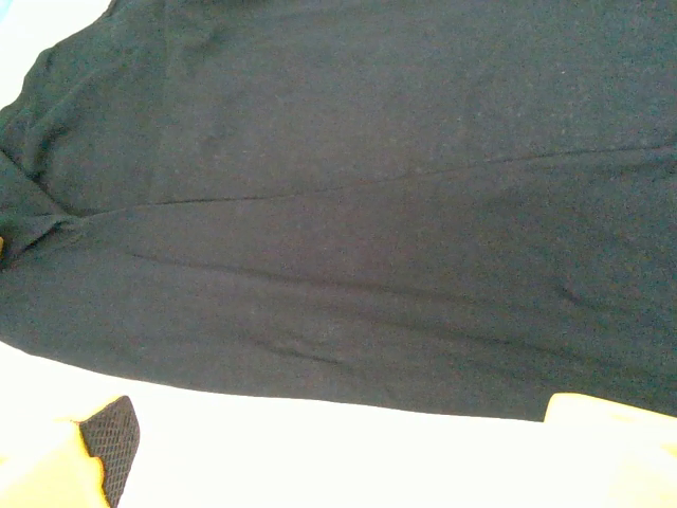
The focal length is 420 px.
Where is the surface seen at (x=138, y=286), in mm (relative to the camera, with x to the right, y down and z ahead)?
(-152, 21, 313)

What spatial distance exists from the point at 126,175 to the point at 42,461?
337mm

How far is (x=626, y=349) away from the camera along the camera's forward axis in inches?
8.10

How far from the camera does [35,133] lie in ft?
1.37

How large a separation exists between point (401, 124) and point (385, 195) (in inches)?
2.19

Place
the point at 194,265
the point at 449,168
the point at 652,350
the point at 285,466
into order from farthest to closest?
the point at 194,265
the point at 449,168
the point at 285,466
the point at 652,350

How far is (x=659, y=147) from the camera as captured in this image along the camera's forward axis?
0.23m

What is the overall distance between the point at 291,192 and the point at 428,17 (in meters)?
0.17

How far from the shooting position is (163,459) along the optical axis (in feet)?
0.85

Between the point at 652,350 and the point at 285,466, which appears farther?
the point at 285,466

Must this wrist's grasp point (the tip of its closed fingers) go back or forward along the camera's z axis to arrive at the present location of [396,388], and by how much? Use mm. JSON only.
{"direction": "forward", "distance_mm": 139}

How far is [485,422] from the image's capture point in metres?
0.21

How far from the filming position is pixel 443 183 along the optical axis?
0.869 feet

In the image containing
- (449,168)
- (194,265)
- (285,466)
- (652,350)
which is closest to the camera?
(652,350)

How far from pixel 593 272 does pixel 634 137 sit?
3.43 inches

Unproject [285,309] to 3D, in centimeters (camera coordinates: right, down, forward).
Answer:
(-3.5, 3.3, 26.9)

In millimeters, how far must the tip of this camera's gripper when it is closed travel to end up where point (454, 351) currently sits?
152

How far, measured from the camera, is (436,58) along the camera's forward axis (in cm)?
29.9

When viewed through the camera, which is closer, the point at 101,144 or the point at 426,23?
the point at 426,23

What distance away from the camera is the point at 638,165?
233 mm

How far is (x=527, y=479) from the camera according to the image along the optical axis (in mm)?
200

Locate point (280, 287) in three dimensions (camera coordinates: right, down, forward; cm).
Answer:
(-3.8, 1.9, 27.6)

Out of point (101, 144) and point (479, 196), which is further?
point (101, 144)

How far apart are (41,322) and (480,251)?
338mm

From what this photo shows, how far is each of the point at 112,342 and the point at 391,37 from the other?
1.020 ft

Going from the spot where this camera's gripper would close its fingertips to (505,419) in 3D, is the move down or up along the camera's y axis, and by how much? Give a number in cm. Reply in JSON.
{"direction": "down", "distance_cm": 4.7}

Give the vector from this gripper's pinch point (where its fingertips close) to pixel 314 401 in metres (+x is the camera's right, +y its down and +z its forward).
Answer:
(-0.015, 0.049, 0.151)
